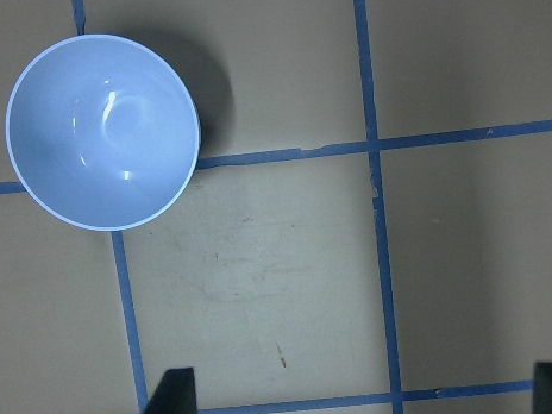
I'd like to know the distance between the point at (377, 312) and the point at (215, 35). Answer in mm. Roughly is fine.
About 287 mm.

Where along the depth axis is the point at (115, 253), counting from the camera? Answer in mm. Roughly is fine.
About 522 mm.

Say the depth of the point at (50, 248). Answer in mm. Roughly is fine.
About 526 mm.

